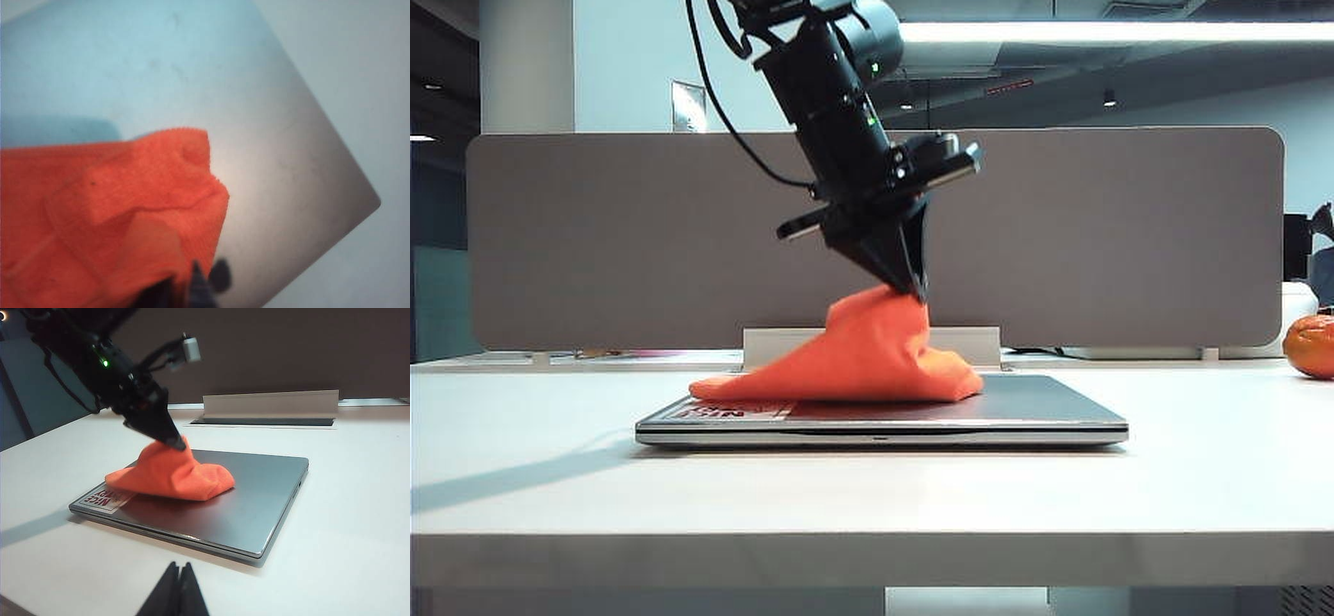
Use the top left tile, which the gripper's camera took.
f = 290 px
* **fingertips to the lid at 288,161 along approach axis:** 106 mm
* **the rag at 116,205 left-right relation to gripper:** Left
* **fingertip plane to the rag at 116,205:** 50 mm
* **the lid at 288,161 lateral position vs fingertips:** Right by 61 mm
